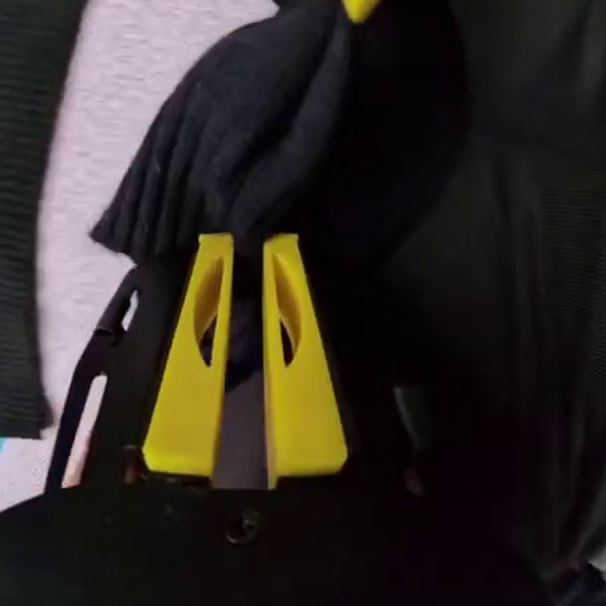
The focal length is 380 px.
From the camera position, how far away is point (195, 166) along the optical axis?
10.9 cm

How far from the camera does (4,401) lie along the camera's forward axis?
12.7 cm

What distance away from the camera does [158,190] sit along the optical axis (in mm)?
109

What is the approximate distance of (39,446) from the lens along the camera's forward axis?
0.468 feet

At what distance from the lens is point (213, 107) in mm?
103

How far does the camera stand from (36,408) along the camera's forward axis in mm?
133

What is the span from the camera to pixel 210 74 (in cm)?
10.2

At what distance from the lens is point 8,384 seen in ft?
0.411

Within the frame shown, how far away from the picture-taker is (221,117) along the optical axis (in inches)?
4.06
